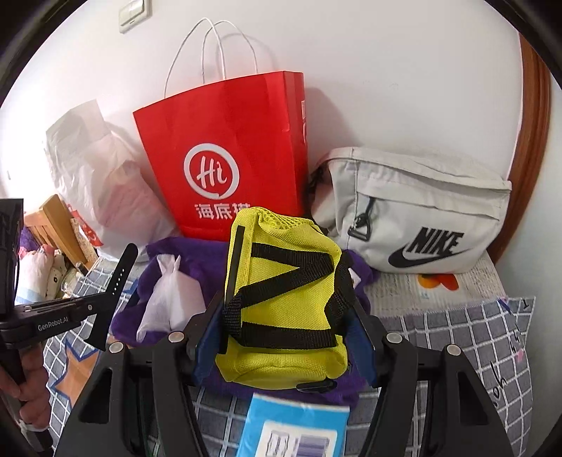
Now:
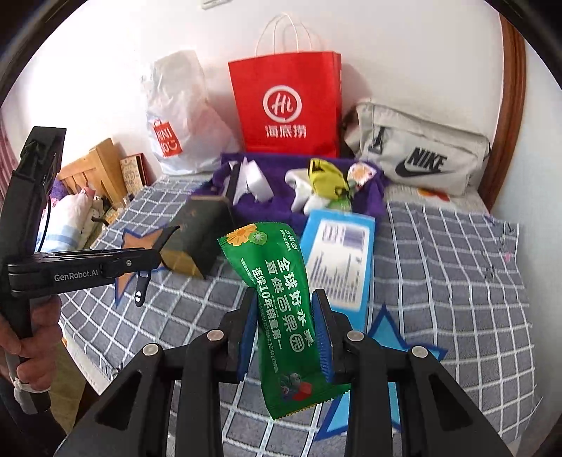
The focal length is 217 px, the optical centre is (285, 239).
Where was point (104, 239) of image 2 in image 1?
[52, 349]
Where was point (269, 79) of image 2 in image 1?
[187, 134]
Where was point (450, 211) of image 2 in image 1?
[460, 309]
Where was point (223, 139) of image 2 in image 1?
[150, 221]
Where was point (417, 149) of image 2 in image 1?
[423, 230]
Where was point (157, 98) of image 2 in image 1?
[60, 177]
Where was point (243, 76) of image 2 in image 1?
[154, 132]
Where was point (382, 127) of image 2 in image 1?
[371, 198]
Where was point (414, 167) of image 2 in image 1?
[417, 255]
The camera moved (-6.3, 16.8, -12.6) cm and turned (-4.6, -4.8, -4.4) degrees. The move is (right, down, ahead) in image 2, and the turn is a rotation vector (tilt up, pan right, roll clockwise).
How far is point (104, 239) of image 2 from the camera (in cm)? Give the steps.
Same point in image 1: (52, 349)
Lens distortion: too large to triangulate
Depth: about 37.2 cm
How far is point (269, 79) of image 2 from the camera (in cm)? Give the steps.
Same point in image 1: (187, 134)
Lens distortion: too large to triangulate
Depth: about 36.1 cm
